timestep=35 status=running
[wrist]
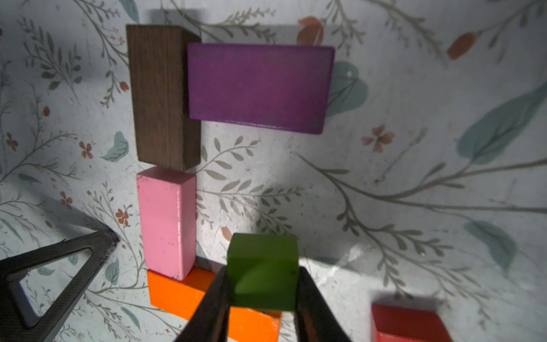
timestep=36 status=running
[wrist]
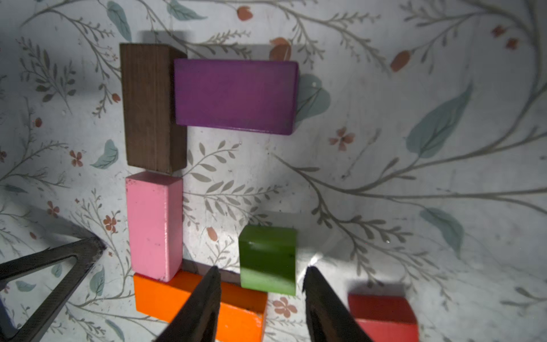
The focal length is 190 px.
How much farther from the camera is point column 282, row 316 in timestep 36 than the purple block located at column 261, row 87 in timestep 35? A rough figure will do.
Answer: 2 in
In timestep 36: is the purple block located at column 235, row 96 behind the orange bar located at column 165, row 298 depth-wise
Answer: nope
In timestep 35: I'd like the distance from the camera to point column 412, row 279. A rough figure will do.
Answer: 4 in
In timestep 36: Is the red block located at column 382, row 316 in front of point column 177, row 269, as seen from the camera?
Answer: yep
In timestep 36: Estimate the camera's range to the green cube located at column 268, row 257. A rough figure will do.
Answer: 4 in
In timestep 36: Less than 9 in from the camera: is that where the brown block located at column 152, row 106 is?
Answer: yep
